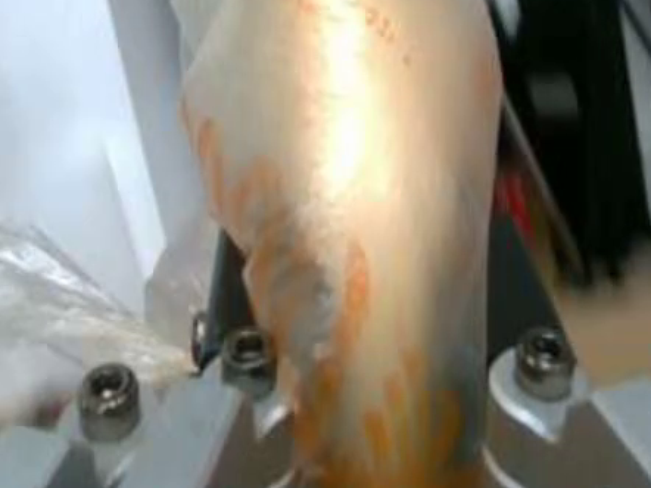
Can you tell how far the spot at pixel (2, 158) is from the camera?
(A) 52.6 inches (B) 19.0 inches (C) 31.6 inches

(C)

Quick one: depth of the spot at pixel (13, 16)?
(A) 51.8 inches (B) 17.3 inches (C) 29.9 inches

(C)

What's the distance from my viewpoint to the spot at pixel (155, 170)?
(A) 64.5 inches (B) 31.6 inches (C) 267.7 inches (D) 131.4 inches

(B)

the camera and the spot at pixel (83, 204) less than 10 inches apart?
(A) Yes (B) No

(B)

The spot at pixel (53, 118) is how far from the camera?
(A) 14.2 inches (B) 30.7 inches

(B)

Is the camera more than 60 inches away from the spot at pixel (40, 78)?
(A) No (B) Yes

(A)

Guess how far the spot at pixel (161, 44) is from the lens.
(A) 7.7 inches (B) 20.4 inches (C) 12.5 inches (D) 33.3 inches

(D)

